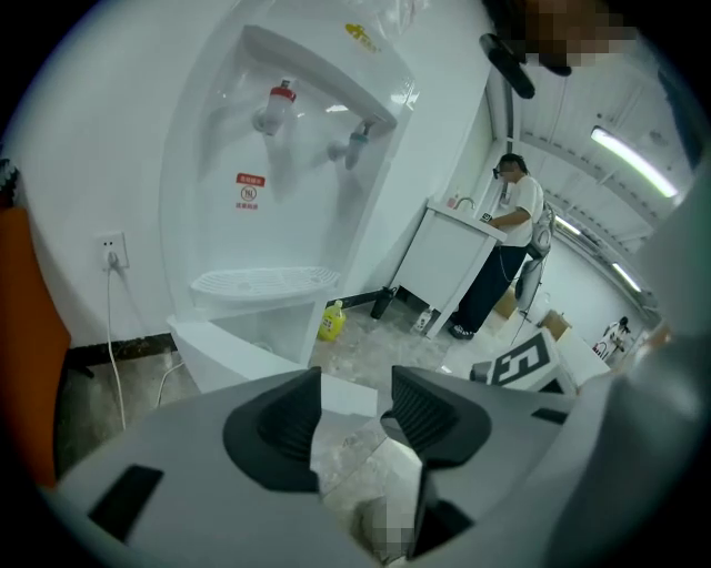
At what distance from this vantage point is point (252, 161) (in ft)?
0.511

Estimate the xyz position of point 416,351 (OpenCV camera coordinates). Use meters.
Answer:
(0.358, 0.395, 0.911)

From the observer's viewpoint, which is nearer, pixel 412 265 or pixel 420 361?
pixel 420 361

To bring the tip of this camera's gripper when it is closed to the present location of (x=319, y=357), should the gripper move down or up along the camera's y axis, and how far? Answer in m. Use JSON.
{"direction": "down", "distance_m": 0.255}

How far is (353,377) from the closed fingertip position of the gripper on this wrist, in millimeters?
617

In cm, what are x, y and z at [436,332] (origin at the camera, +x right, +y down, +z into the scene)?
(55.1, 33.1, 105.2)

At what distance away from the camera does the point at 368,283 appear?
1.045 m

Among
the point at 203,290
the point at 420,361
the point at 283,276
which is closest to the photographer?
the point at 203,290

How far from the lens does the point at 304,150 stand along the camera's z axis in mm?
187

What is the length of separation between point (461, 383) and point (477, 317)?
1.433 m

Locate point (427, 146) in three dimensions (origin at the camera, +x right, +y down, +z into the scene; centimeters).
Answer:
(37.0, -70.1, 67.8)

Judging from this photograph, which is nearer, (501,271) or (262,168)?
(262,168)

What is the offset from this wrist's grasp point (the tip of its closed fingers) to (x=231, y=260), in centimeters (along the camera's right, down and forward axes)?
(-17.8, -8.6, 9.1)

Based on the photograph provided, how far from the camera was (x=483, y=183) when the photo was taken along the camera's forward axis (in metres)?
1.971

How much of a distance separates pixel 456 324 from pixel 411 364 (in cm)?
73.4

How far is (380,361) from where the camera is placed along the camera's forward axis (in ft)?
2.486

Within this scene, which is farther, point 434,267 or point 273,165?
point 434,267

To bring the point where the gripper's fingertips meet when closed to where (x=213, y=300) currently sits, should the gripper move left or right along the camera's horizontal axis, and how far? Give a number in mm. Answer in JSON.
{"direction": "left", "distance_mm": 181}

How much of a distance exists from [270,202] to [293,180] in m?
0.045

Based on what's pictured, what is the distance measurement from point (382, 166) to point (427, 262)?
36.14 inches

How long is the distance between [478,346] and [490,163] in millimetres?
2677

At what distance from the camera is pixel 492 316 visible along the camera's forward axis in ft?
6.980

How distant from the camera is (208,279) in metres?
0.175

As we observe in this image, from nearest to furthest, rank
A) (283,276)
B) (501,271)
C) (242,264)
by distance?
(242,264), (283,276), (501,271)

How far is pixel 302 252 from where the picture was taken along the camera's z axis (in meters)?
0.279

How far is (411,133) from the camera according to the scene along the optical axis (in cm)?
56.6

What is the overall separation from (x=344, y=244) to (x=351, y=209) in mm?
65
